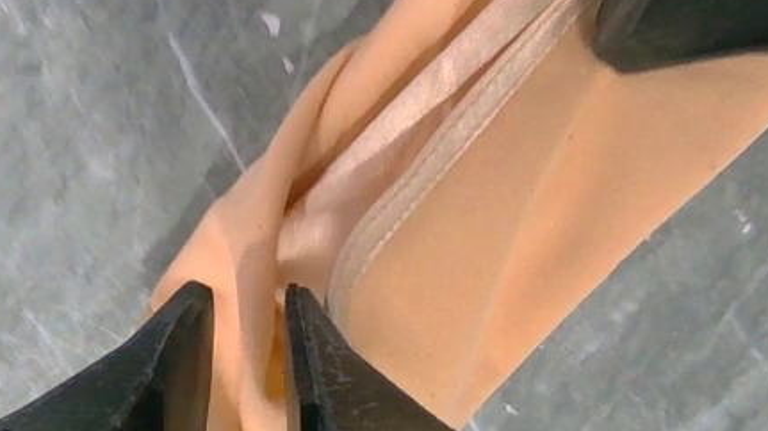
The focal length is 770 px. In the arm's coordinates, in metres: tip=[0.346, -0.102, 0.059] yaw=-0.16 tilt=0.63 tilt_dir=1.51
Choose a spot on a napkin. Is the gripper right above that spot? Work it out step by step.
Napkin: pixel (522, 221)
Where the gripper would land: (257, 261)
Error right in the image ≈ 0.060 m
Error up in the image ≈ 0.007 m
Image right, in the arm's axes = (cos(yaw), sin(yaw)) = (cos(-0.16), sin(-0.16)) = (0.987, -0.159)
Image up, in the arm's axes = (-sin(yaw), cos(yaw)) = (0.159, 0.987)
Move = error right * image right + error up * image up = 0.060 * (0.987, -0.159) + 0.007 * (0.159, 0.987) = (0.060, -0.003) m
New position = tip + move = (0.346, -0.102) + (0.060, -0.003) = (0.406, -0.105) m
Distance to move = sqrt(0.060^2 + (-0.003)^2) = 0.060 m
Lined up (within 0.02 m)? 0.060 >= 0.02, so no
